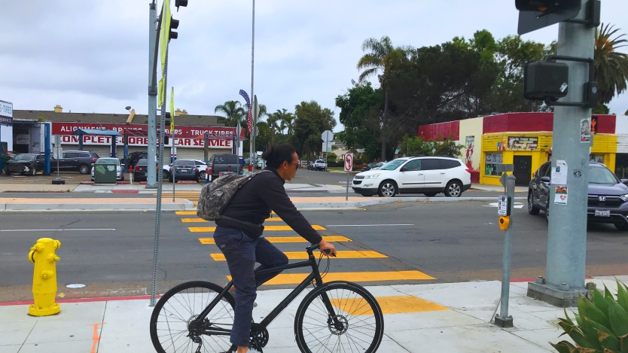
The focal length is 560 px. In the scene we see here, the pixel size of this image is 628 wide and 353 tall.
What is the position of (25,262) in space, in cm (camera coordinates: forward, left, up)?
(913, 472, -141)

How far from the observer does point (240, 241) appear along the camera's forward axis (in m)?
4.36

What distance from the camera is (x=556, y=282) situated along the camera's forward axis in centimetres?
691

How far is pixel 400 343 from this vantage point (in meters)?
5.37

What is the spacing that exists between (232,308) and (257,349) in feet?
1.28

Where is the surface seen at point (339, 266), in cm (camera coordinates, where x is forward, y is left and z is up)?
(936, -42, -152)

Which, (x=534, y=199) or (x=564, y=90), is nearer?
(x=564, y=90)

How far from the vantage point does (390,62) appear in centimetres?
5331

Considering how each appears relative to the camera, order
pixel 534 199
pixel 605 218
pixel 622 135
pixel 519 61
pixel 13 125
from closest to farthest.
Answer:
pixel 605 218 → pixel 534 199 → pixel 622 135 → pixel 13 125 → pixel 519 61

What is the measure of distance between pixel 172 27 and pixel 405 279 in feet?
20.6

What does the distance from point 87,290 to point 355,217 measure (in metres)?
9.35

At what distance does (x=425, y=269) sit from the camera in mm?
9445

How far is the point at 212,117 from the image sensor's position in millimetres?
72562

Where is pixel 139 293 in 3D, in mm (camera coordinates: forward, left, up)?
(7391, 2313, -1549)

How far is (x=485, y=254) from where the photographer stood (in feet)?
35.8

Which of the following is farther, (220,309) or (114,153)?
(114,153)

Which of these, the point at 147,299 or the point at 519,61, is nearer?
the point at 147,299

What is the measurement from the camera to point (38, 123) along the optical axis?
1736 inches

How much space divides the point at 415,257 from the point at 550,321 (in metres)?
4.32

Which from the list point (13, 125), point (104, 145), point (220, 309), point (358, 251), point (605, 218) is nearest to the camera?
point (220, 309)

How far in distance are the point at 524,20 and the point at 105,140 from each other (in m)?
50.4

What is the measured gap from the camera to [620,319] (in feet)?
11.1

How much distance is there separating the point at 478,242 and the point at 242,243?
887cm
